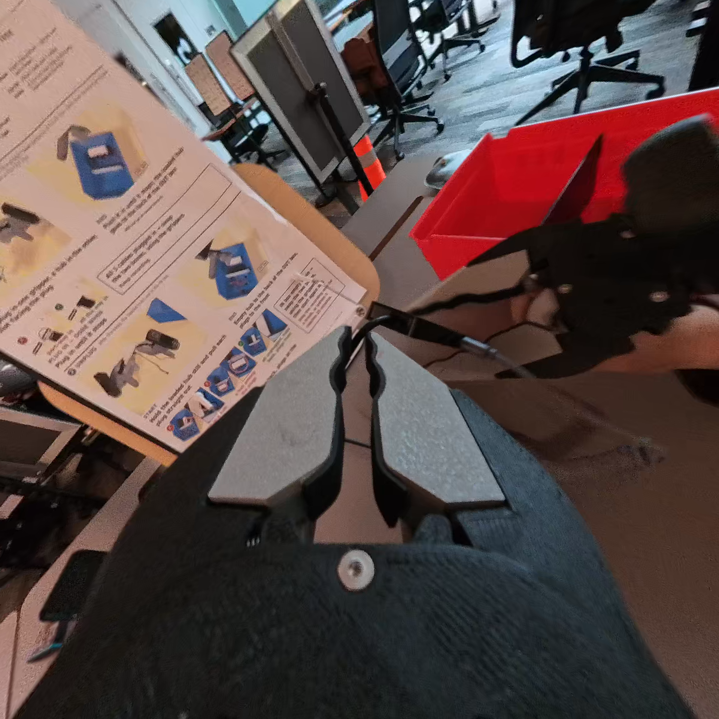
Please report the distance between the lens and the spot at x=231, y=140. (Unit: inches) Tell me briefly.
Approximately 150.8 in.
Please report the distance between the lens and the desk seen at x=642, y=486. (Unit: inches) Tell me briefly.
Approximately 9.5 in.
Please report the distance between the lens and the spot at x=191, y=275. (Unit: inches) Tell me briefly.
Approximately 13.0 in.
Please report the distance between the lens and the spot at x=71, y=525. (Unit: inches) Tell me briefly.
Approximately 75.3 in.
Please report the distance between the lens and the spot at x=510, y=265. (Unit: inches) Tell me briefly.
Approximately 8.1 in.
